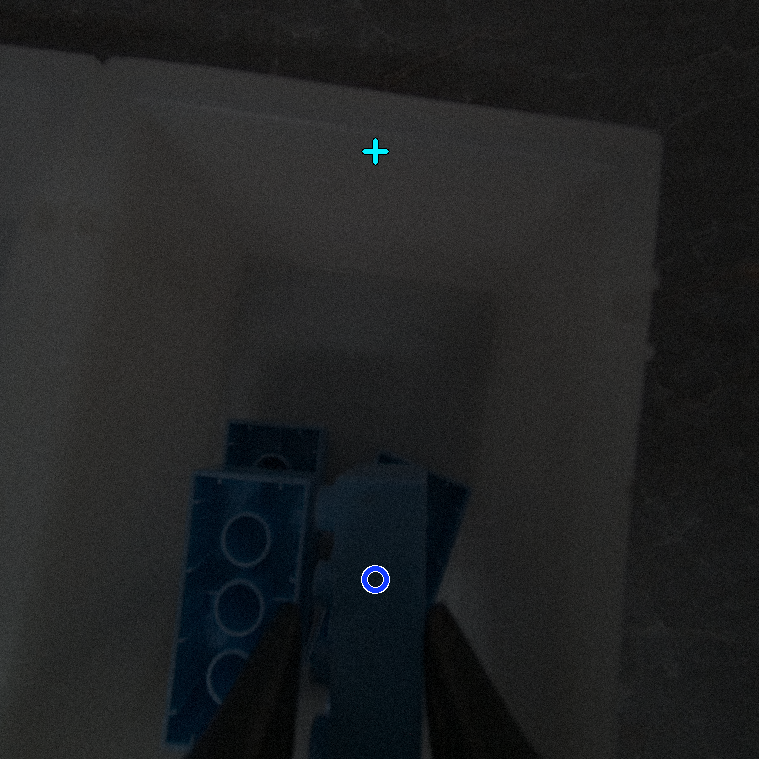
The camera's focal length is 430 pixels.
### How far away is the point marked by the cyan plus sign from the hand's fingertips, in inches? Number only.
3.9

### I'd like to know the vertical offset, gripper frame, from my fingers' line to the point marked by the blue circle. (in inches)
up by 0.8

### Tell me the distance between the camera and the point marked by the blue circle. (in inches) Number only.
3.2

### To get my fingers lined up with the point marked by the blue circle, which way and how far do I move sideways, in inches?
right by 0.1

